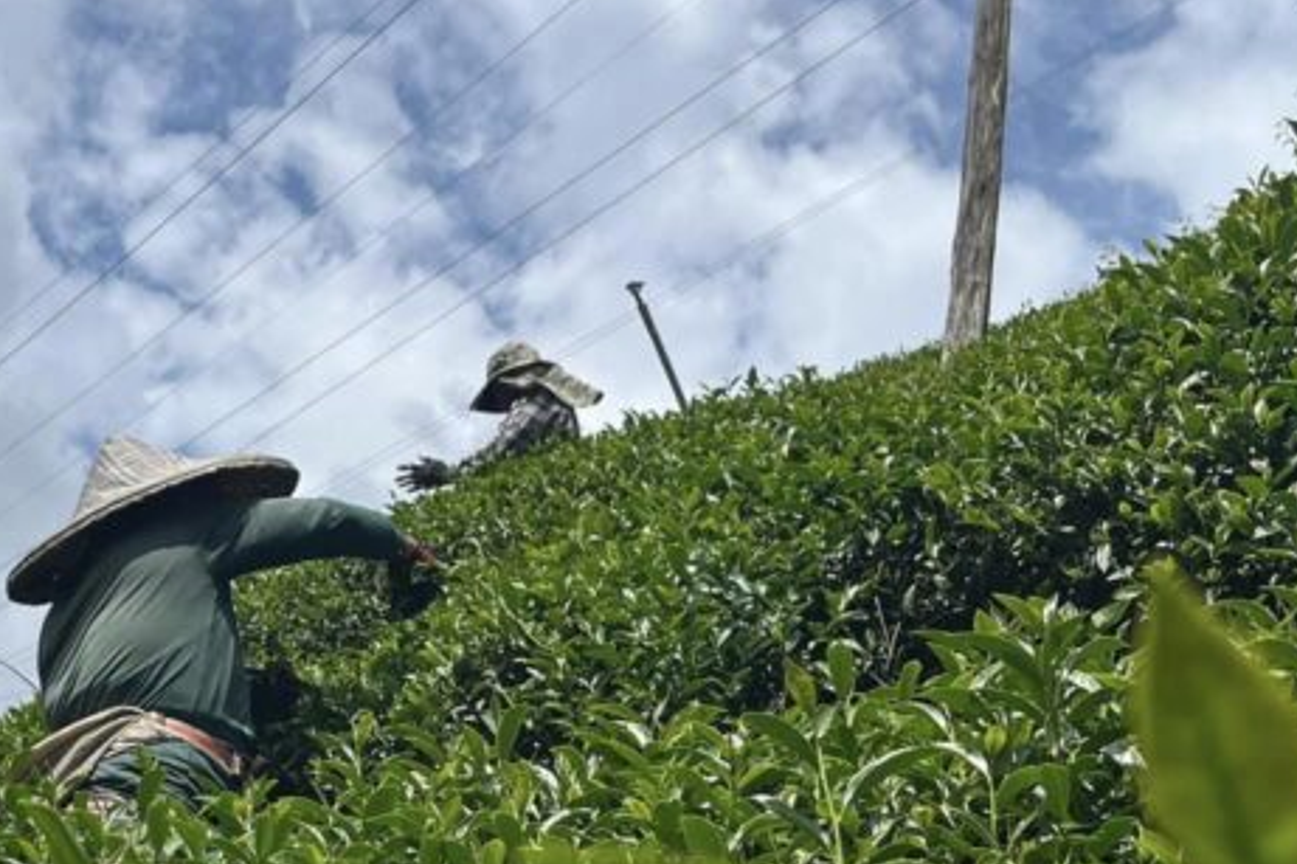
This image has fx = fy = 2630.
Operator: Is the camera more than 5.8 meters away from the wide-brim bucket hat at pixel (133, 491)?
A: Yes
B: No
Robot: B
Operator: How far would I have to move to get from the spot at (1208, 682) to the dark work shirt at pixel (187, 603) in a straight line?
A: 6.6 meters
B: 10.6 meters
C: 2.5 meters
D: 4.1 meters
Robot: C
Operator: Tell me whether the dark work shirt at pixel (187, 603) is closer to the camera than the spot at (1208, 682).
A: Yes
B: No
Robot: B
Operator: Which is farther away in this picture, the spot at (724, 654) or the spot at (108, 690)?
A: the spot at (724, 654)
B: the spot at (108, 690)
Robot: B
